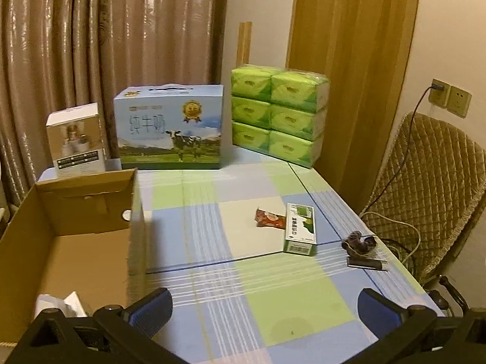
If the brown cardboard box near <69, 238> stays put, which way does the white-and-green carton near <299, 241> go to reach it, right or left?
left
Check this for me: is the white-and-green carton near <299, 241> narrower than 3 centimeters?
nope
